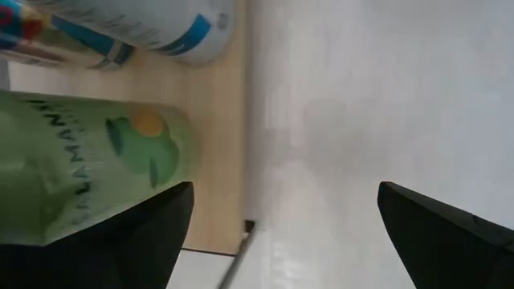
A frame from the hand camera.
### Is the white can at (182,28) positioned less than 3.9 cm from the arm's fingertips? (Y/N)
N.

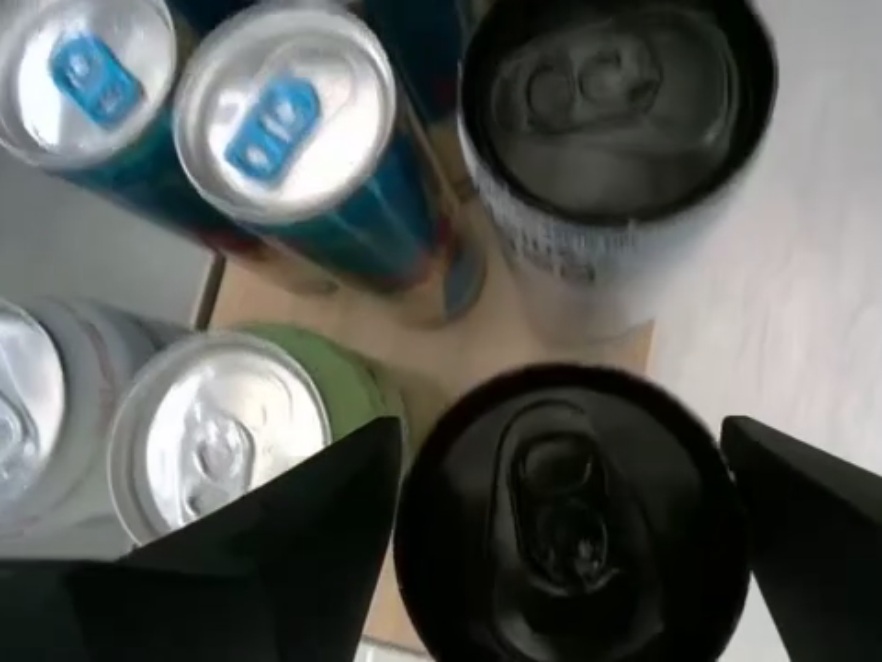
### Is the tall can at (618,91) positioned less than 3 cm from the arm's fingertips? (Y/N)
N.

